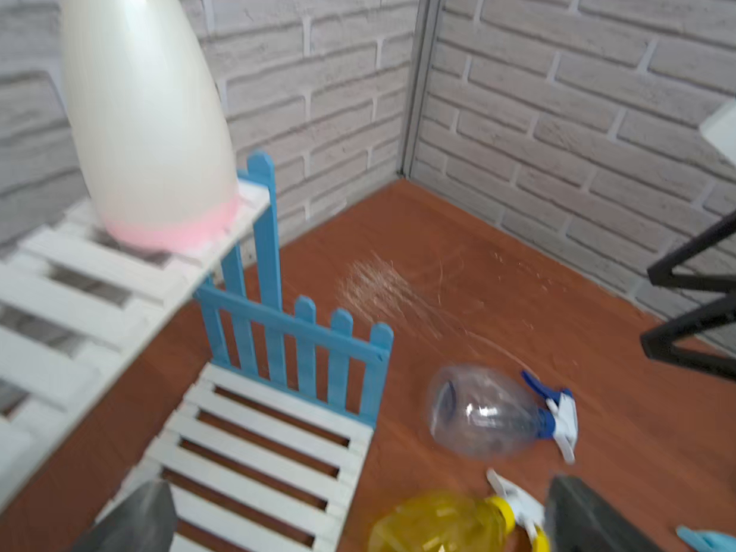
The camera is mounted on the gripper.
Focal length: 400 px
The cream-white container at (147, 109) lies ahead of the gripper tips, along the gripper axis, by 5 inches.
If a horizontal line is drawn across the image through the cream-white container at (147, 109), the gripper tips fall below it.
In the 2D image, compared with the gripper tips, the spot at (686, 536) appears lower.
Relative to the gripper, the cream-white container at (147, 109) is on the left.
